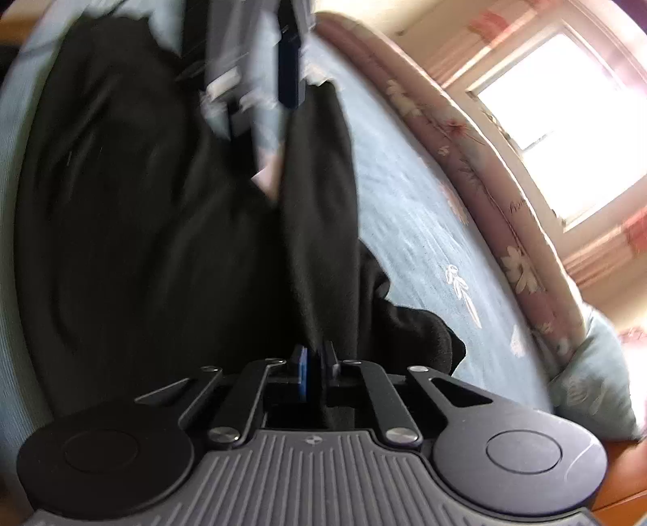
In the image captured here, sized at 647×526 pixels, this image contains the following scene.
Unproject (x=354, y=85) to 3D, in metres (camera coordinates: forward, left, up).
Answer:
(0.719, -0.111, 0.544)

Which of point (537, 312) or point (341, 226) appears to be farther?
point (537, 312)

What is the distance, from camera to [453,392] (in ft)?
0.244

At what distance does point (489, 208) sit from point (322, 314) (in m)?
0.900

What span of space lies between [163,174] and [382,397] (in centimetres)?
18.6

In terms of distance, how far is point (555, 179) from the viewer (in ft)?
5.832

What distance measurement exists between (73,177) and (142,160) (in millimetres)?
51

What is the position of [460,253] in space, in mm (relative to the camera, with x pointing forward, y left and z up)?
(536, -283, 47)

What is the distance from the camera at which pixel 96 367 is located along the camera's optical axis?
0.104m

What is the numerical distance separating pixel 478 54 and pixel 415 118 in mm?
1815

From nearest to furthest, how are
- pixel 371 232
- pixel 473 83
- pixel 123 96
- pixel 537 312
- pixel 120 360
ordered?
pixel 120 360 → pixel 123 96 → pixel 371 232 → pixel 537 312 → pixel 473 83

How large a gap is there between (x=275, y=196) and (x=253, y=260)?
0.228 ft

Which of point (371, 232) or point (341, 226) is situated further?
point (371, 232)

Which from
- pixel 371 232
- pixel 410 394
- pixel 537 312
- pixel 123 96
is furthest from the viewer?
pixel 537 312

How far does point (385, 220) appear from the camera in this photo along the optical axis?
1.226 feet

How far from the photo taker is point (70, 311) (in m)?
0.105

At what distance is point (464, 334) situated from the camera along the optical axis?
0.373 meters

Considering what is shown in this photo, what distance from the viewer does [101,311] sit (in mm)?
116

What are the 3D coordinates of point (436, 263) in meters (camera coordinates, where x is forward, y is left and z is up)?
(0.424, -0.181, 0.022)

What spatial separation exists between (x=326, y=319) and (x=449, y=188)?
2.609ft

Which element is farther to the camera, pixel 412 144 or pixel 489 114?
pixel 489 114

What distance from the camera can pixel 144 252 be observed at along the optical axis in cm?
14.5

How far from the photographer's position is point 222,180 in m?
0.206
